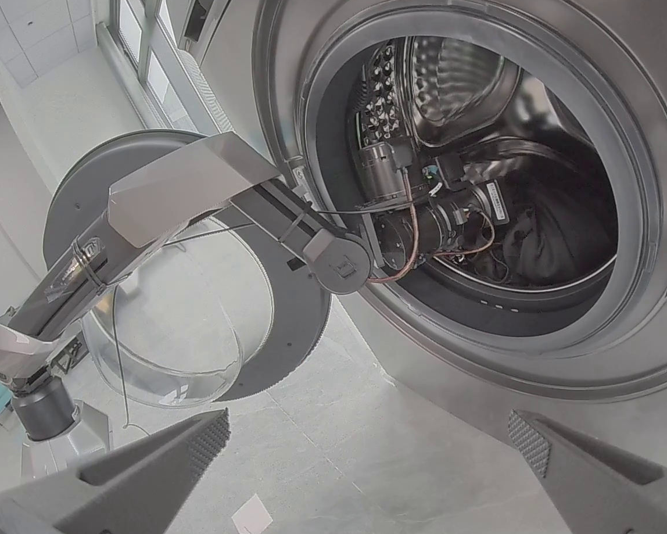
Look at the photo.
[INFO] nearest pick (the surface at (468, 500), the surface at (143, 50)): The surface at (468, 500).
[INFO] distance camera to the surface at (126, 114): 2.995 meters.
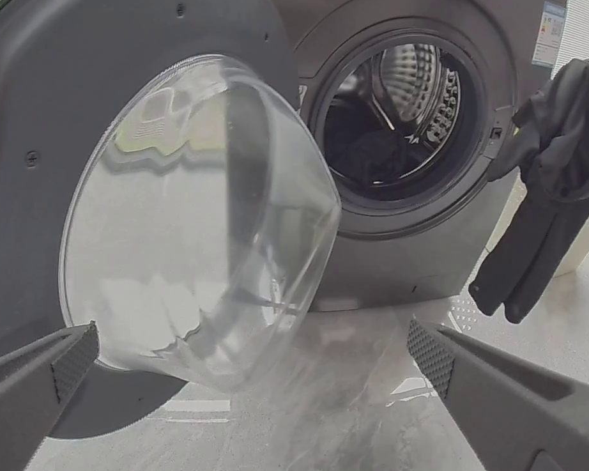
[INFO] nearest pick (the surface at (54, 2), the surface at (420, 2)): The surface at (54, 2).
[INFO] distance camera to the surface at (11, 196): 0.115 meters.
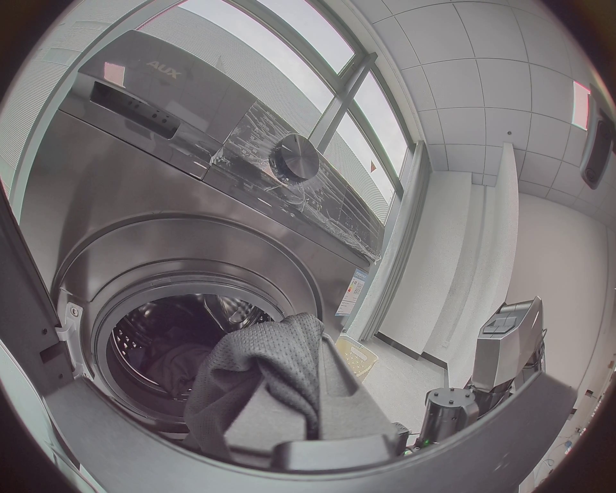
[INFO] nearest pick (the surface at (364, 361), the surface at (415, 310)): The surface at (364, 361).
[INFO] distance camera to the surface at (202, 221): 0.154 meters.
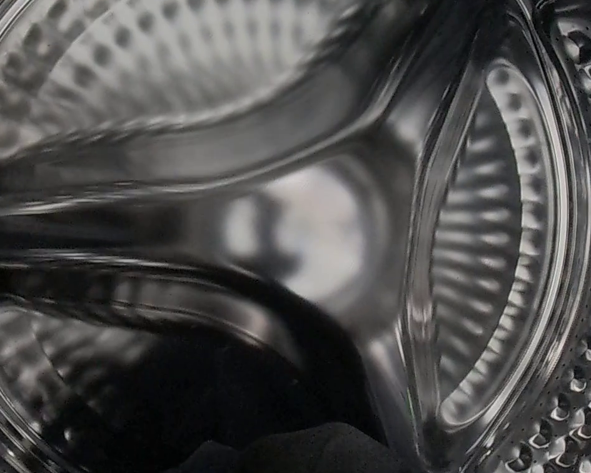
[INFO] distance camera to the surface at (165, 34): 0.147 meters.
